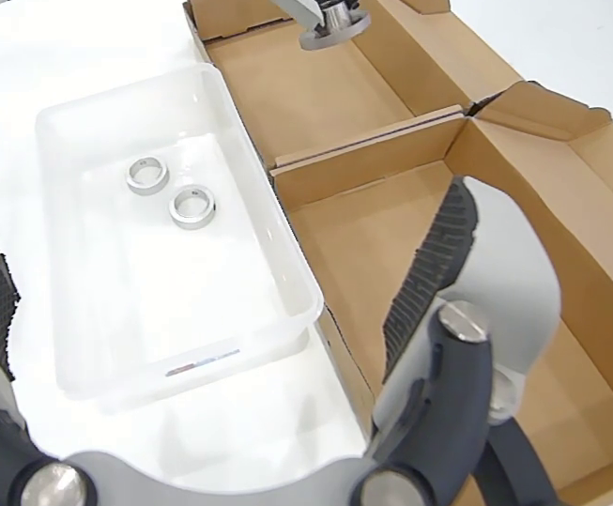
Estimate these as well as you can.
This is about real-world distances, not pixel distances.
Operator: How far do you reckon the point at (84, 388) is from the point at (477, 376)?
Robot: roughly 303 millimetres
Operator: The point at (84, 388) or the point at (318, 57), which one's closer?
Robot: The closer one is the point at (84, 388).
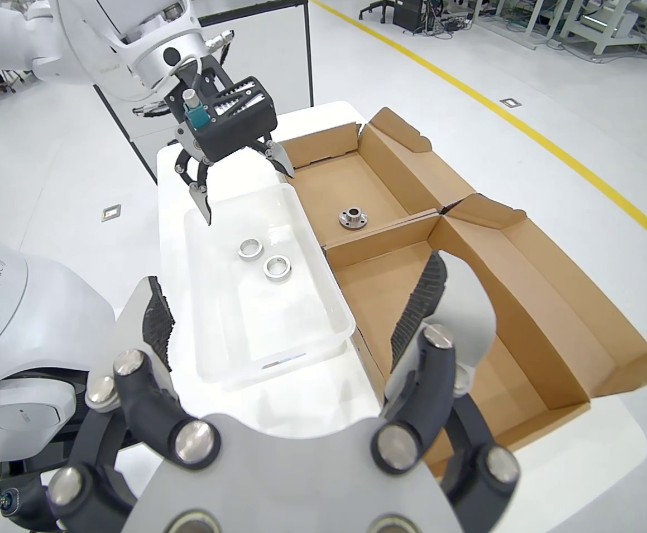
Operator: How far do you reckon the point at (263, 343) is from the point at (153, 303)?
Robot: roughly 344 millimetres
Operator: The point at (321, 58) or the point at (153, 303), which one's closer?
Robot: The closer one is the point at (153, 303).
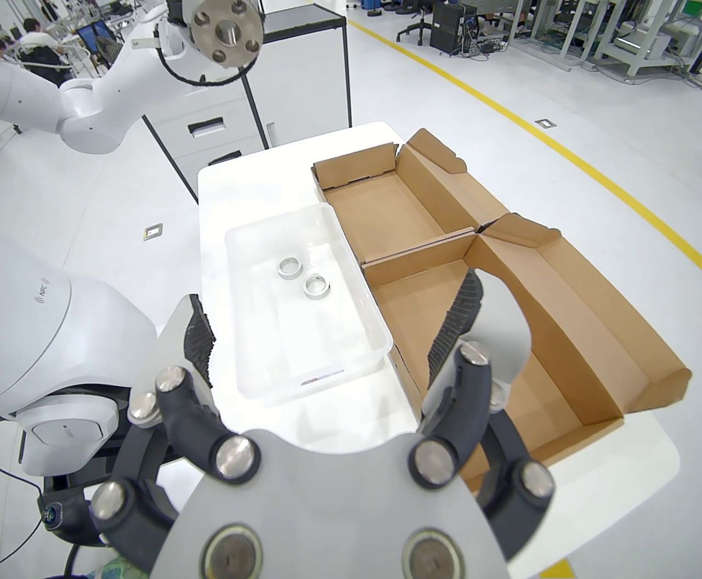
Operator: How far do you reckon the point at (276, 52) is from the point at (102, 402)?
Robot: roughly 1056 millimetres
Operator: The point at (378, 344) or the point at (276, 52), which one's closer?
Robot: The closer one is the point at (378, 344).
